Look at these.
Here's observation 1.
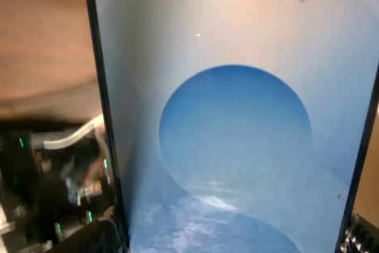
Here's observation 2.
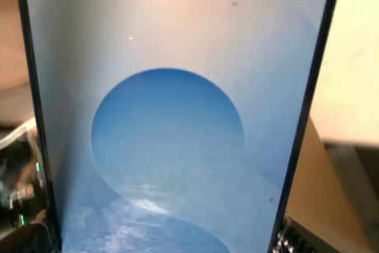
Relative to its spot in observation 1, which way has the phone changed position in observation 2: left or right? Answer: left
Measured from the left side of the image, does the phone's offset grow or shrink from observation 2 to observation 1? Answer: grow
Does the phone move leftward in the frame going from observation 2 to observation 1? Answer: no
